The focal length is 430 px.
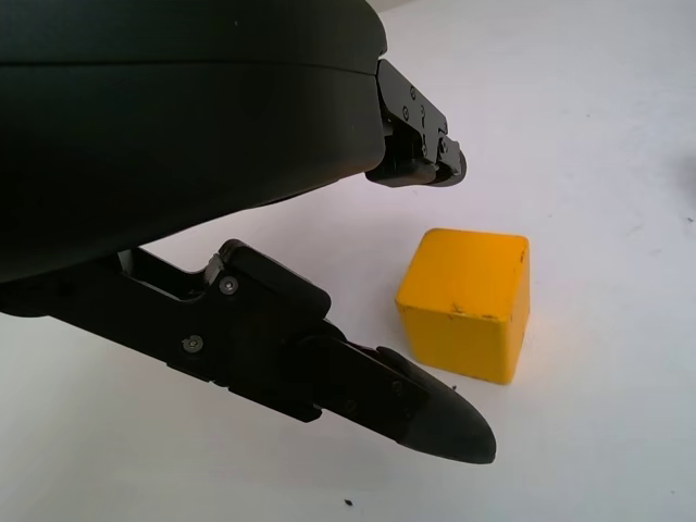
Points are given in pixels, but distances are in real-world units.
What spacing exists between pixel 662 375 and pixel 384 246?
0.492 ft

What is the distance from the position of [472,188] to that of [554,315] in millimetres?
97

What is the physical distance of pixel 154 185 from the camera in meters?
0.052

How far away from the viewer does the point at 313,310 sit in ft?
0.299

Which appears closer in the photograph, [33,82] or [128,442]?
[33,82]

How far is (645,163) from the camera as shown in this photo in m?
0.238

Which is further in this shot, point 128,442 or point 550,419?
point 128,442

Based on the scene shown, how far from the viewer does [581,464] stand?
164mm

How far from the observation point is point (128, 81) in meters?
0.050

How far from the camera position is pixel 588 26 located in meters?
0.346

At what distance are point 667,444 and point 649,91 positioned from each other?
0.223 meters

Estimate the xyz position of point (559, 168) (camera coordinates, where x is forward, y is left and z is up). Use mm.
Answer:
(256, -128, 54)

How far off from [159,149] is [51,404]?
0.293 meters

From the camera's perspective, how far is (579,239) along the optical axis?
0.741 ft

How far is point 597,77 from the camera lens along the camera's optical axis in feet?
0.977

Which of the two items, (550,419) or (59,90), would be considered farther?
(550,419)

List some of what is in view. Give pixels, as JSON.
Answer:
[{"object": "yellow block", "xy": [467, 303]}]

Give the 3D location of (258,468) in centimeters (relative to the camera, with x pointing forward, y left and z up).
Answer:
(20.0, 4.2, -10.0)
